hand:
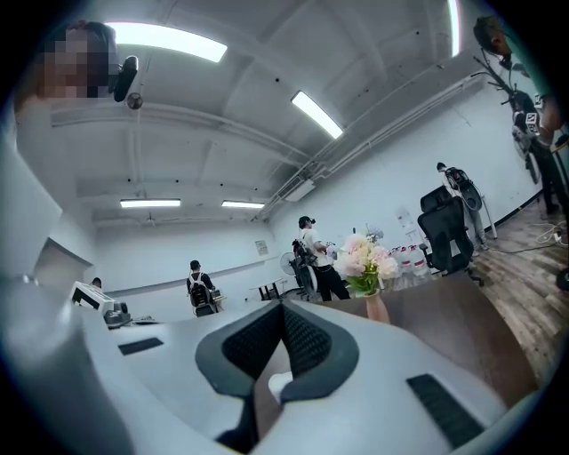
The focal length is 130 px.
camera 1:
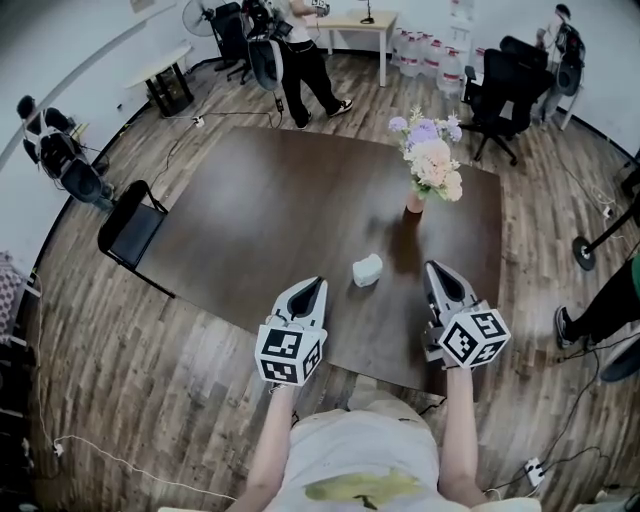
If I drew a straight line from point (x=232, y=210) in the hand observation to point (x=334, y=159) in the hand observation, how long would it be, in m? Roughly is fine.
3.3
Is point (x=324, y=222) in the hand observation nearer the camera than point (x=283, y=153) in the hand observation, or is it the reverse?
point (x=283, y=153) in the hand observation
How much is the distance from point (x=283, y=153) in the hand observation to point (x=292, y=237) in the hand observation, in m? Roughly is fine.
2.6
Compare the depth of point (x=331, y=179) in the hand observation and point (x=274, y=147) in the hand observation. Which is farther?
point (x=331, y=179) in the hand observation
